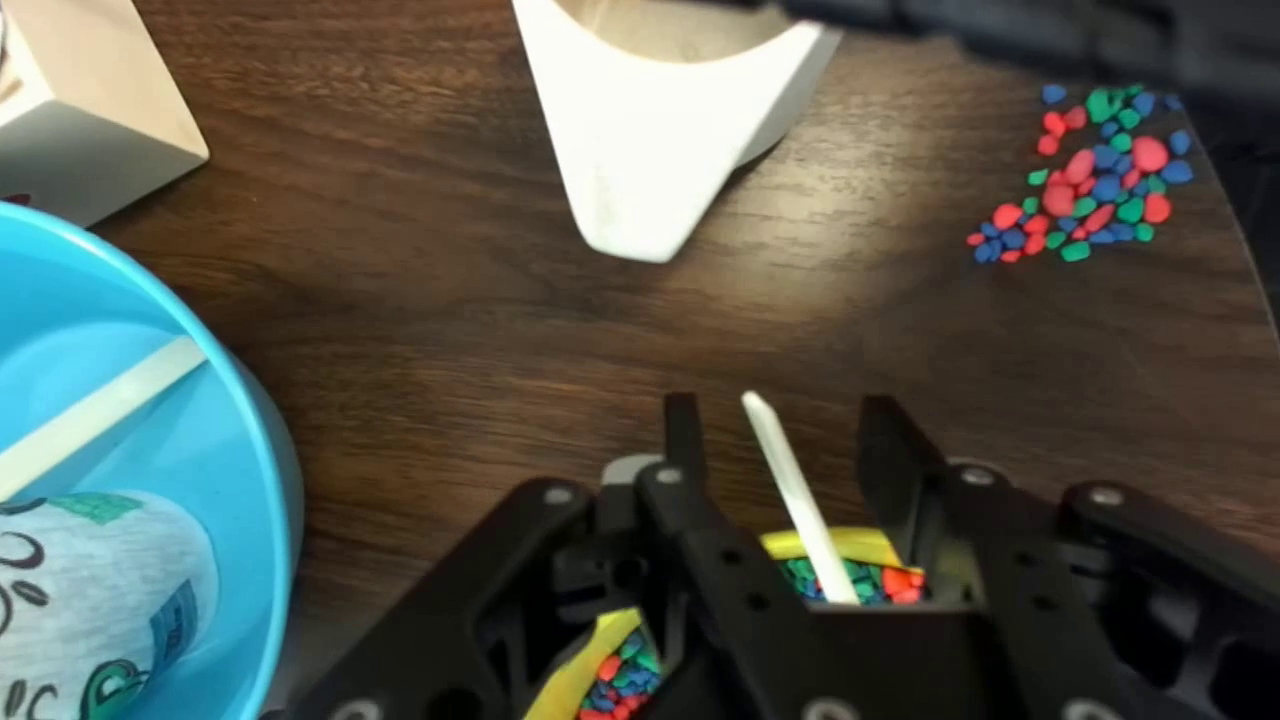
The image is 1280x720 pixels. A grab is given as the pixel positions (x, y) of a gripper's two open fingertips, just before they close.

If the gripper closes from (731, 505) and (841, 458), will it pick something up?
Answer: Yes

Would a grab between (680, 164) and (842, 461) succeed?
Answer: No

